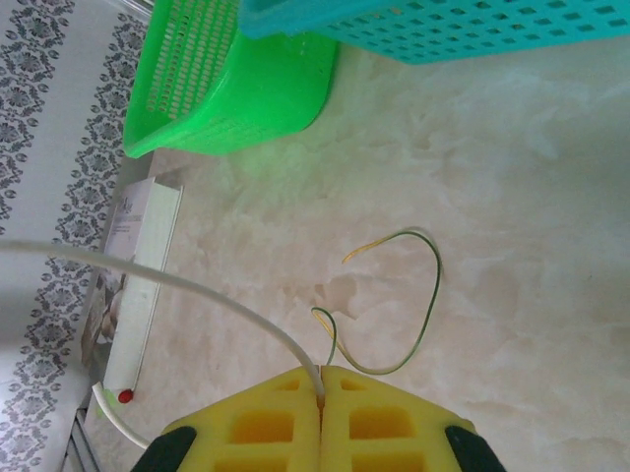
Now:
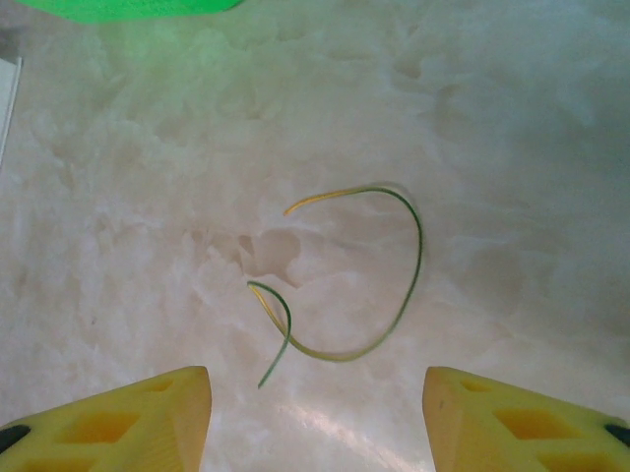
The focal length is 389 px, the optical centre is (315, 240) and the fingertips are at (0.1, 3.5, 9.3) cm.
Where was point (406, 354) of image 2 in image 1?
[437, 363]
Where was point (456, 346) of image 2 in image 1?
[473, 351]
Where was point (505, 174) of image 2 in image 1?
[496, 206]
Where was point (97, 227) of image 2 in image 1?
[223, 294]
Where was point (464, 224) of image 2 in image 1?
[470, 250]
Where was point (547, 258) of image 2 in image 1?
[536, 265]
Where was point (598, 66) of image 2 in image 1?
[553, 114]
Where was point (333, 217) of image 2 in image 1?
[377, 260]
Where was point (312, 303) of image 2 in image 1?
[366, 330]
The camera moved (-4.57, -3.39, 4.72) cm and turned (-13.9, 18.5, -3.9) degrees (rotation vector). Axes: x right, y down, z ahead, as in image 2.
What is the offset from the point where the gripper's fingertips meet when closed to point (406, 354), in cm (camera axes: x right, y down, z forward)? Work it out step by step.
In image 1: (437, 363)
Lens distortion: small
Without the rotation = (437, 363) rotated by (13.9, -18.5, 3.9) degrees = (300, 264)
Shift in x = 300 - 406 = -106 px
Pixels from centre = 300 - 315 = -15 px
Depth = (focal length · move right - pixels from centre · move ahead) / shift = (389 · (-4.57) - (-15) · 4.72) / (-106) = (-1777.73 - (-70.8)) / (-106) = -1706.93 / (-106) = 16.1 cm
Right of the camera = (x - centre x) · depth / focal length = (406 - 315) · 16.1 / 389 = 3.8 cm
Down from the camera = (y - centre y) · depth / focal length = (354 - 240) · 16.1 / 389 = 4.7 cm
From the fingertips = (right, down, depth) - fingertips = (3.8, 4.7, 16.1) - (0.1, 3.5, 9.3) = (3.7, 1.2, 6.8) cm
Between the fingers? no
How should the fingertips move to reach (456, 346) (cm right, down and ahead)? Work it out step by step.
In image 1: (473, 351)
Lens distortion: small
Without the rotation = (473, 351) rotated by (13.9, -18.5, 3.9) degrees = (332, 254)
Shift in x = 332 - 456 = -124 px
Pixels from centre = 332 - 315 = 17 px
Depth = (focal length · move right - pixels from centre · move ahead) / shift = (389 · (-4.57) - 17 · 4.72) / (-124) = (-1777.73 - 80.24) / (-124) = -1857.97 / (-124) = 15.0 cm
Right of the camera = (x - centre x) · depth / focal length = (456 - 315) · 15.0 / 389 = 5.4 cm
Down from the camera = (y - centre y) · depth / focal length = (346 - 240) · 15.0 / 389 = 4.1 cm
From the fingertips = (right, down, depth) - fingertips = (5.4, 4.1, 15.0) - (0.1, 3.5, 9.3) = (5.3, 0.6, 5.7) cm
Between the fingers? no
